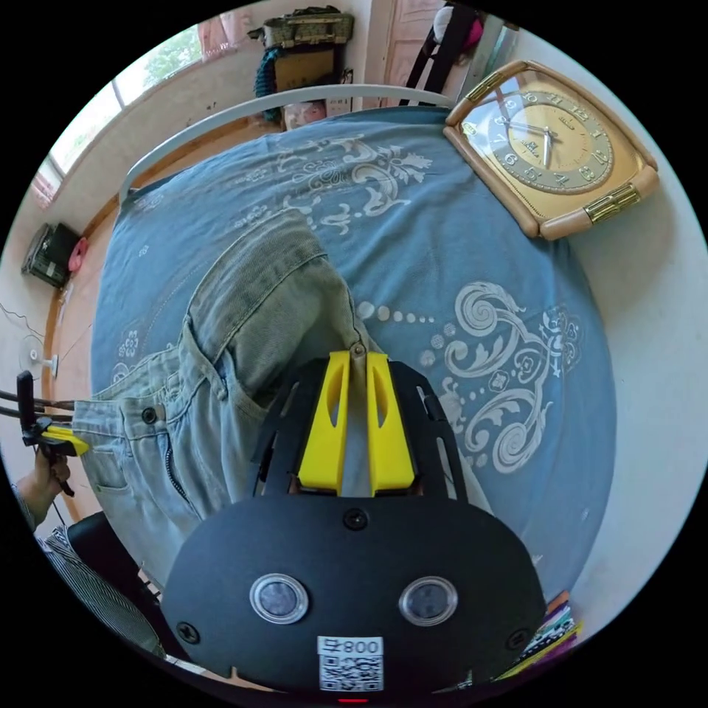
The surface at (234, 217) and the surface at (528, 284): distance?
46.3 cm
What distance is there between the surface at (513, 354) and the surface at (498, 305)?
6.8 cm
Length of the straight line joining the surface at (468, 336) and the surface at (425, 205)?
20.8 cm
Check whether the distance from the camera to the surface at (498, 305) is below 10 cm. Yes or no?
no
